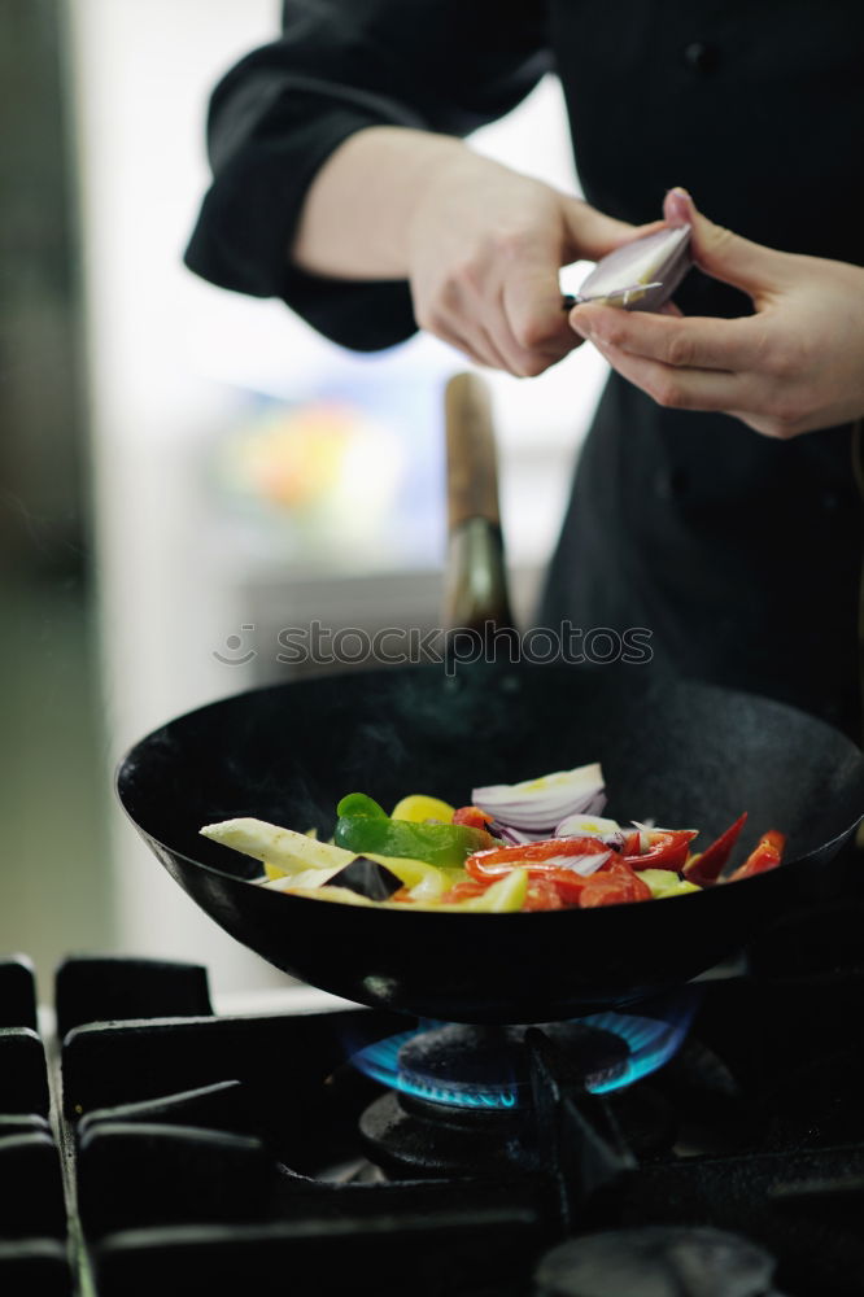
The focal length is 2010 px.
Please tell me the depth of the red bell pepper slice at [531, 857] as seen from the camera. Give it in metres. 0.847 m
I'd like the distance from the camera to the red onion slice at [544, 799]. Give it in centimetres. 92.1 cm
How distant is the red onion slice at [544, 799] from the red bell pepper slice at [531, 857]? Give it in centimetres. 7.7 cm
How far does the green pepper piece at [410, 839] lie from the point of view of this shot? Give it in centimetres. 84.7 cm
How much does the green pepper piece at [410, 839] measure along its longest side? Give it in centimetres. 6.7 cm
